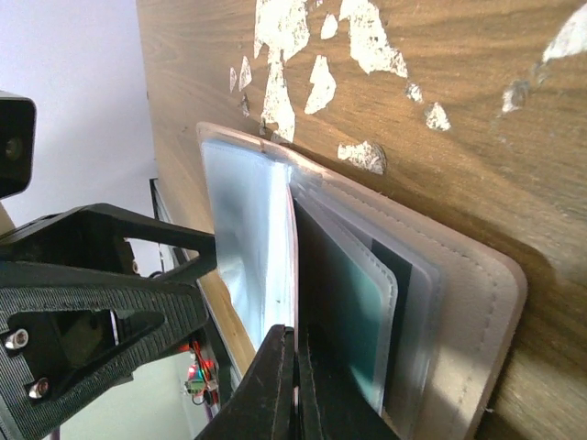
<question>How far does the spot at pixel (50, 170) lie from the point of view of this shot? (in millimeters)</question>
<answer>524 millimeters</answer>
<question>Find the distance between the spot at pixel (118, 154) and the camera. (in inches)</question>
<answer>21.7 inches</answer>
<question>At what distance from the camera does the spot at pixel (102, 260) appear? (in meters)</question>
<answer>0.194 meters</answer>
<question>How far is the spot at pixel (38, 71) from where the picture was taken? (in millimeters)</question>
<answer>466 millimeters</answer>
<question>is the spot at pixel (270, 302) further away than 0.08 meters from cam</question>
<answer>yes</answer>
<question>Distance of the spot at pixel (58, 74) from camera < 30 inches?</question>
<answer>yes</answer>
